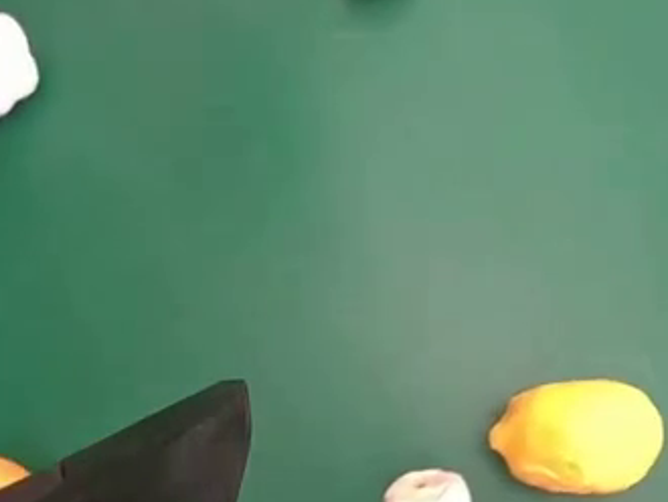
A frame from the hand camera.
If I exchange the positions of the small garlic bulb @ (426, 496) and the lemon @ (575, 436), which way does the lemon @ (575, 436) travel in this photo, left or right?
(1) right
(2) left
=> (2)
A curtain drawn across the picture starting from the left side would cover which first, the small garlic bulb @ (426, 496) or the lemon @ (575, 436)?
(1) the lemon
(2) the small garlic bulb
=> (2)
